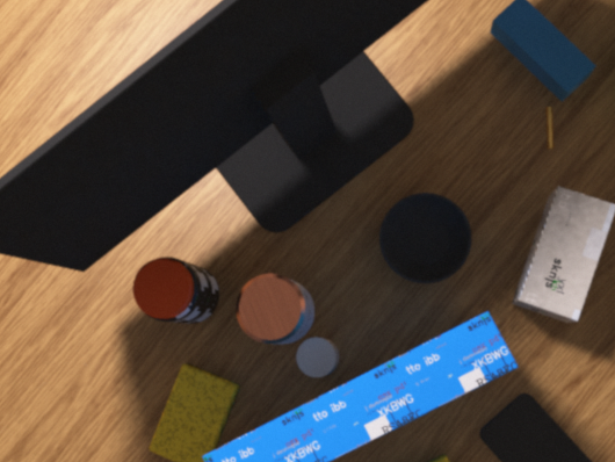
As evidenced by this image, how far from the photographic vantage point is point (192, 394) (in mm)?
1193

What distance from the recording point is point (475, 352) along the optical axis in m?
0.969

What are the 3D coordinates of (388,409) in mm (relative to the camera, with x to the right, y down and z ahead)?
(73, 163, 972)

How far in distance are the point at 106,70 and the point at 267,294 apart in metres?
0.368

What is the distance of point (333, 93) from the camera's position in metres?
1.229

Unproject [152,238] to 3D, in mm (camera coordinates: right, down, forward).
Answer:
(-184, 9, 1243)

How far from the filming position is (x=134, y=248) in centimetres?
124.4

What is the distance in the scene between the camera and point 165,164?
3.245 feet

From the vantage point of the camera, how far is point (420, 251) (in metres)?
1.205

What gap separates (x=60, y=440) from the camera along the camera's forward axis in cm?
122.9

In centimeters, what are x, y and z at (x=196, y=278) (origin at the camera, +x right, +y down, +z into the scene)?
(-11.6, 4.9, 110.5)

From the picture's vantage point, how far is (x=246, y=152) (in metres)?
1.232

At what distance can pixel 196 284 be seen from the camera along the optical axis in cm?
110.0
